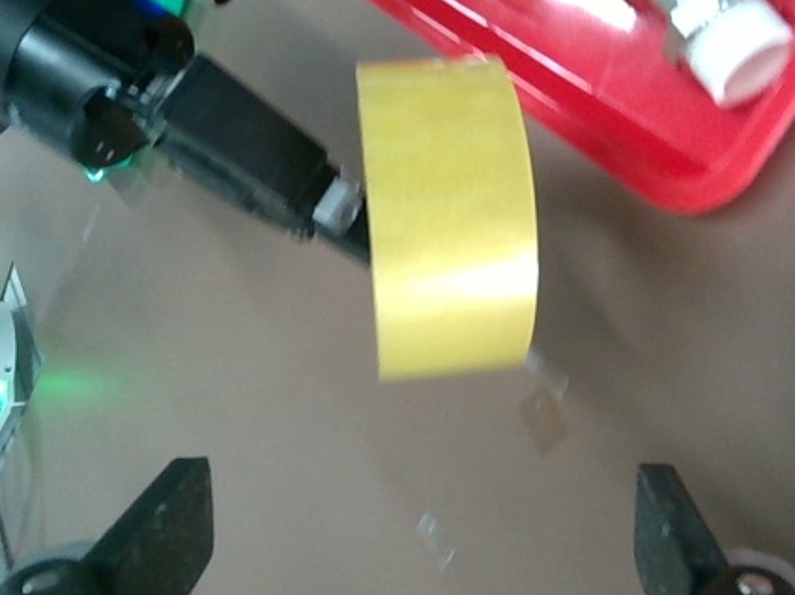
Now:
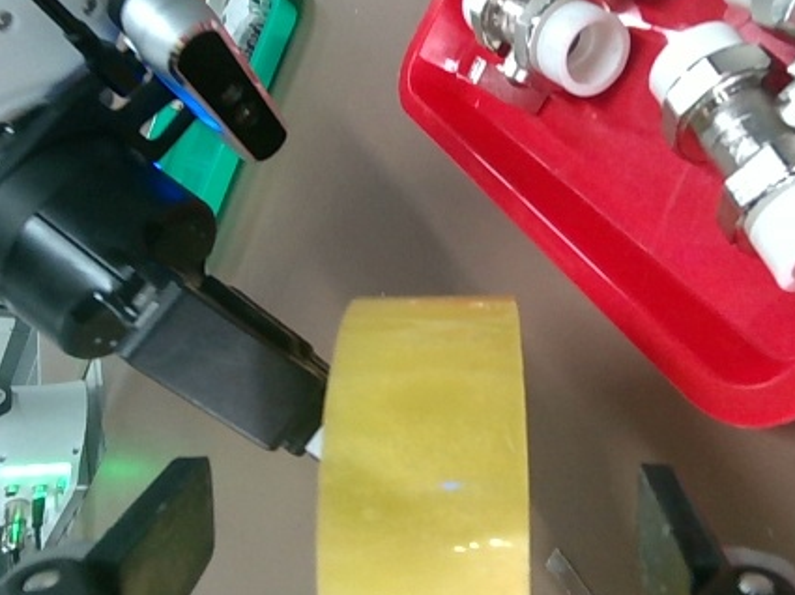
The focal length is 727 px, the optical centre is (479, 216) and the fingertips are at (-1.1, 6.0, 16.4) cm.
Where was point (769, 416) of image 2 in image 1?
[706, 200]
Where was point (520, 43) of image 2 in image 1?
out of view
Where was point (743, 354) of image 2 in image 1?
[682, 161]
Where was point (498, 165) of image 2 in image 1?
[455, 30]
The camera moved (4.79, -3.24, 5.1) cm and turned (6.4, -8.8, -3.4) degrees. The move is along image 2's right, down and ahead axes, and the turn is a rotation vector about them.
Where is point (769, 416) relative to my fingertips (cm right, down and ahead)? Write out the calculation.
In image 1: (706, 200)
Lens distortion: small
Without the rotation = (706, 200) rotated by (-6.4, 8.8, 3.4) degrees = (835, 301)
Parallax in y = 301 − 416 = -115 px
Pixels from centre = 301 − 216 = 85 px
Depth = (focal length × move down − pixels from centre × move ahead) ÷ parallax = (727 × (-3.24) − 85 × 5.1) ÷ (-115) = (-2355.48 − 433.5) ÷ (-115) = -2788.98 ÷ (-115) = 24.3 cm
Right of the camera = (x − centre x) × depth ÷ focal length = (769 − 479) × 24.3 ÷ 727 = 9.7 cm
Down from the camera = (y − centre y) × depth ÷ focal length = (416 − 216) × 24.3 ÷ 727 = 6.7 cm
Offset = (right, down, depth) − fingertips = (9.7, 6.7, 24.3) − (-1.1, 6.0, 16.4) = (10.8, 0.7, 7.9) cm
Between the fingers? no
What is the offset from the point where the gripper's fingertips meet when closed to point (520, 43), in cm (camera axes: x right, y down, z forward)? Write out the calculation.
In image 1: out of view, so can't triangulate
Depth ≈ 35.1 cm
Right of the camera = (x − centre x) × depth ÷ focal length = (520 − 479) × 35.1 ÷ 727 = 2.0 cm
Down from the camera = (y − centre y) × depth ÷ focal length = (43 − 216) × 35.1 ÷ 727 = -8.4 cm
Offset = (right, down, depth) − fingertips = (2.0, -8.4, 35.1) − (-1.1, 6.0, 16.4) = (3.1, -14.4, 18.7) cm
Between the fingers? no
